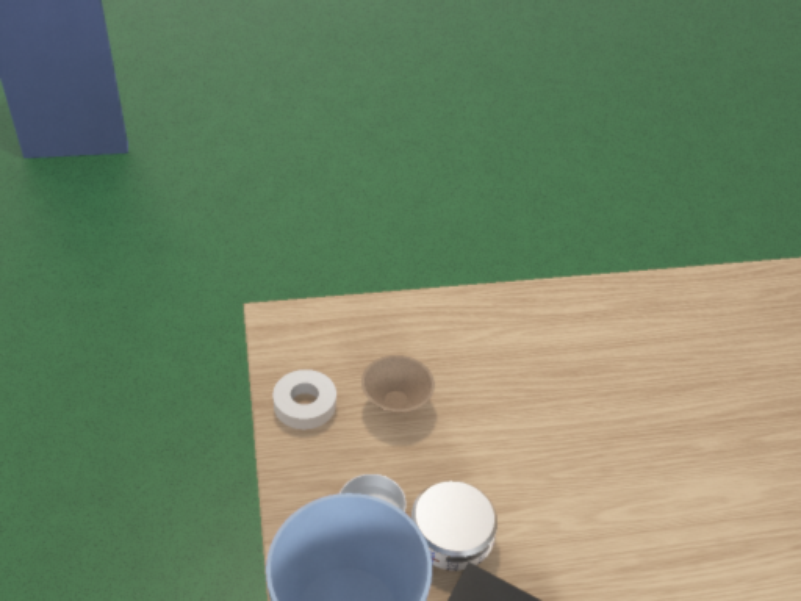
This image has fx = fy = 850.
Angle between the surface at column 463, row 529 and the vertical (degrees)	90
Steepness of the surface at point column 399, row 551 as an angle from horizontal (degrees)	78
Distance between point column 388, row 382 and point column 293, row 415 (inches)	5
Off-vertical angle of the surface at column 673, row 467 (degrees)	90
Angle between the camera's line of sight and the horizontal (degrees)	44
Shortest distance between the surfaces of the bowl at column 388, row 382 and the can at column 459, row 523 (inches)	4
